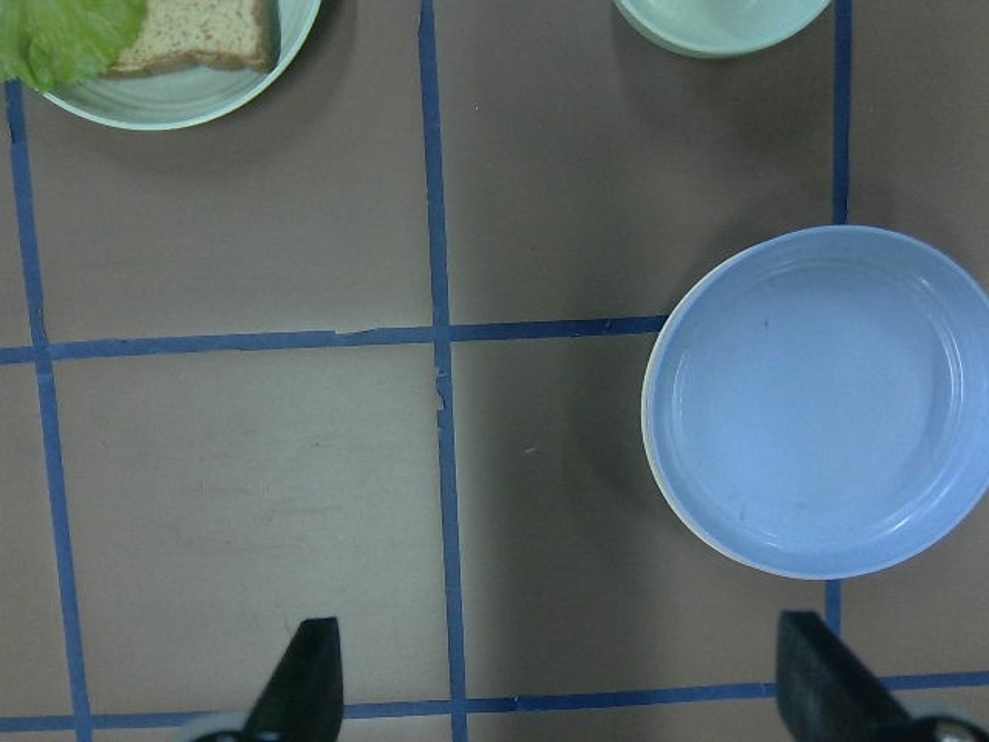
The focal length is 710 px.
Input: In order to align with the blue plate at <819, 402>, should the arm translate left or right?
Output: right
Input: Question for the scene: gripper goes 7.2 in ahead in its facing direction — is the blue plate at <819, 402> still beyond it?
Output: yes
